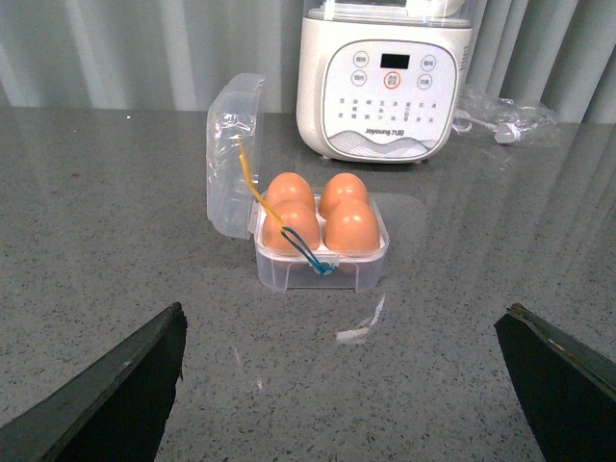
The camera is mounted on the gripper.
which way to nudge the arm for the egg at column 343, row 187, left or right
The egg at column 343, row 187? right.
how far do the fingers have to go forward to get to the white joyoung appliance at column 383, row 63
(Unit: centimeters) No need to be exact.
The white joyoung appliance at column 383, row 63: 38cm.
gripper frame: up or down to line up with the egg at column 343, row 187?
You'd move down.
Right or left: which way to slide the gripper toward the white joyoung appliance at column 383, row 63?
The white joyoung appliance at column 383, row 63? right.
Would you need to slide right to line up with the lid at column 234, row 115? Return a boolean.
false
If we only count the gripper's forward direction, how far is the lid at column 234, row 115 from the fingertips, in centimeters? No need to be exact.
The lid at column 234, row 115 is 15cm ahead.
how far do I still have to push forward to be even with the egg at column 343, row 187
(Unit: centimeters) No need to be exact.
Around 22cm forward.
